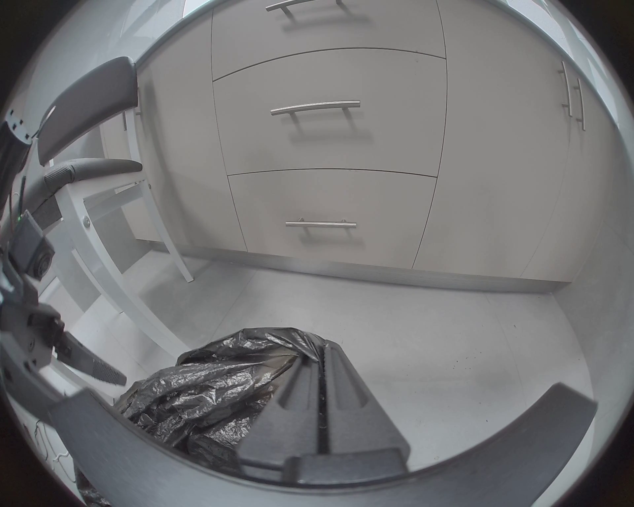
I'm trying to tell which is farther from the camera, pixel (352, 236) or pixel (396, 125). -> Pixel (352, 236)
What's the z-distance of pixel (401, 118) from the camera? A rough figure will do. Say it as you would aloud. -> Two hundred twenty-four millimetres
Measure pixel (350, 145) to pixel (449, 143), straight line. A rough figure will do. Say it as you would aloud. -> One hundred seventy-nine millimetres
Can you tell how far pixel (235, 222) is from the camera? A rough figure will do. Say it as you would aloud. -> Four hundred thirty-three millimetres
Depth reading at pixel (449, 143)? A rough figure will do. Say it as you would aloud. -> Two hundred twenty-two millimetres
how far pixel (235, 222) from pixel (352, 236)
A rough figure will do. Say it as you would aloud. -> Three hundred eight millimetres
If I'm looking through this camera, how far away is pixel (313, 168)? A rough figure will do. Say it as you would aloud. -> Three hundred twelve millimetres
